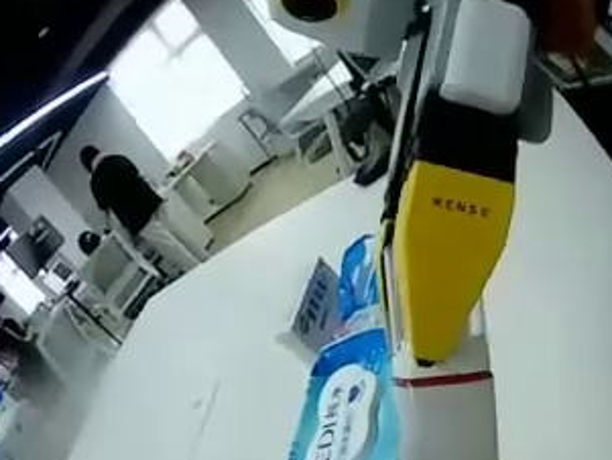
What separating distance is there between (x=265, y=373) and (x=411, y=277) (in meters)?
0.453

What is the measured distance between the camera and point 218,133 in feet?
16.056

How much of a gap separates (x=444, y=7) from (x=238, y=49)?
4.765m

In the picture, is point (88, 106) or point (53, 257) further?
point (88, 106)

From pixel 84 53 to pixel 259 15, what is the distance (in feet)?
6.545

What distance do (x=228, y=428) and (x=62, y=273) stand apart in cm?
341.3

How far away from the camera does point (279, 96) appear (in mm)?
4536

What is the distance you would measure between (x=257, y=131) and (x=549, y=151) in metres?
4.505

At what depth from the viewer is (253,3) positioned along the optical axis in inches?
162.71

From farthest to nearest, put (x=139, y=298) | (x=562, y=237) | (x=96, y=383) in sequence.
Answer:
(x=139, y=298), (x=96, y=383), (x=562, y=237)

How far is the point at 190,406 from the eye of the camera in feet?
1.913

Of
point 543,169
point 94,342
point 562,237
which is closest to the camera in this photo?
point 562,237

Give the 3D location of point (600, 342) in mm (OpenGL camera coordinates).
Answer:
(210, -79, -248)

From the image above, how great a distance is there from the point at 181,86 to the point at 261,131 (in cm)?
115.0

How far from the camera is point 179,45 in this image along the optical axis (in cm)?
451.6

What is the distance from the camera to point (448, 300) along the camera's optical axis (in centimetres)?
9.8

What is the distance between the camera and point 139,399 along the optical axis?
0.738m

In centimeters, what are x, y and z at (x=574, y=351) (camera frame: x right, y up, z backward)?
(19.4, -8.7, -25.9)

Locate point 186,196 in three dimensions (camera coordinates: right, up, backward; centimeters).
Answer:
(-130.4, 37.8, -450.4)

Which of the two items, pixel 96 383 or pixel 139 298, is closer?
pixel 96 383

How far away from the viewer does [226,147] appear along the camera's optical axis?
4.883 m

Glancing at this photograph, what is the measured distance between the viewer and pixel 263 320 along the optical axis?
626 millimetres
